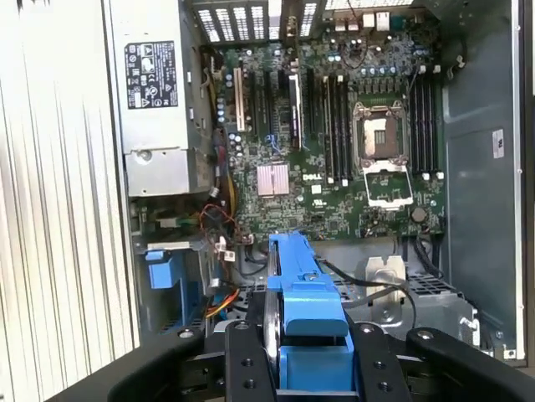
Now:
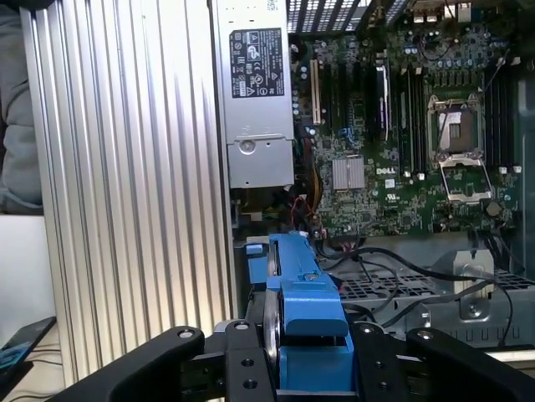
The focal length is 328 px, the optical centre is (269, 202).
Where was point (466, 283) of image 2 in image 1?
[378, 289]
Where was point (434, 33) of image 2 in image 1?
[356, 42]
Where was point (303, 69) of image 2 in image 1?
[228, 77]
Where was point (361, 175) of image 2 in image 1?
[286, 181]
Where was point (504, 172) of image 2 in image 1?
[427, 178]
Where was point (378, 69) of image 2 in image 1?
[290, 77]
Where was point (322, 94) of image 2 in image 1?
[248, 101]
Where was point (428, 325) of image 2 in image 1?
hidden
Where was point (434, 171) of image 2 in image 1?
[360, 177]
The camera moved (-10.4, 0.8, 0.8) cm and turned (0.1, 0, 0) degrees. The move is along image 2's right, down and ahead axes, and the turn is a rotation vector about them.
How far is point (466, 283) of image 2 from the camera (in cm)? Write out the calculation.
Same point in image 1: (378, 289)
Lens distortion: small
With the camera's turn undone = (378, 289) rotated by (-0.1, 0, 0) degrees = (378, 290)
Shift in x = 378 - 466 = -88 px
Pixels from centre = 378 - 269 = 109 px
Depth = (focal length · move right - pixels from centre · move ahead) / shift = (328 · (-10.4) - 109 · 0.8) / (-88) = (-3411.2 - 87.2) / (-88) = -3498.4 / (-88) = 39.8 cm
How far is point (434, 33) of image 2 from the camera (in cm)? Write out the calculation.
Same point in image 1: (356, 42)
Lens distortion: small
With the camera's turn undone = (356, 42) rotated by (-0.1, 0, 0) degrees = (356, 43)
Shift in x = 356 - 434 = -78 px
Pixels from centre = 356 - 269 = 87 px
Depth = (focal length · move right - pixels from centre · move ahead) / shift = (328 · (-10.4) - 87 · 0.8) / (-78) = (-3411.2 - 69.6) / (-78) = -3480.8 / (-78) = 44.6 cm
